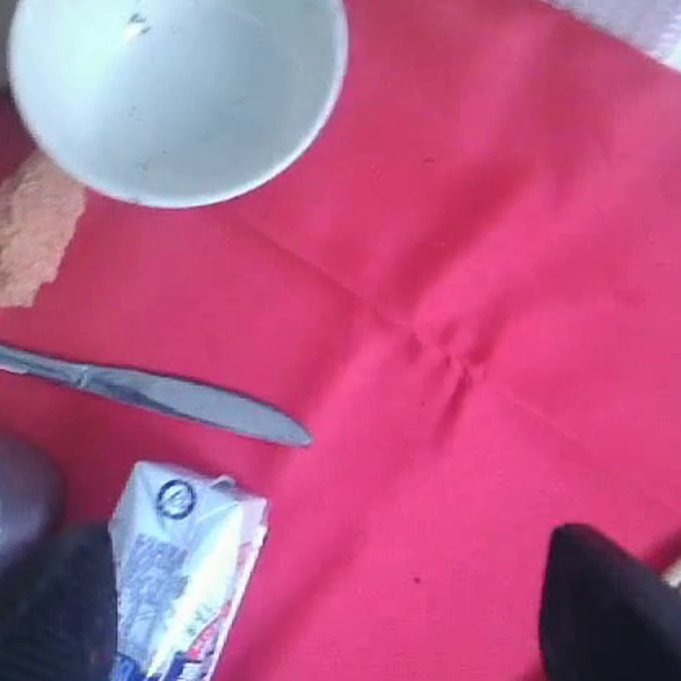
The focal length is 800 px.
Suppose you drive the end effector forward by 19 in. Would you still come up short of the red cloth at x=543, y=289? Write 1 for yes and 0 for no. 0
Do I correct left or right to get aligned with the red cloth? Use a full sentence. The red cloth is positioned to the gripper's right.
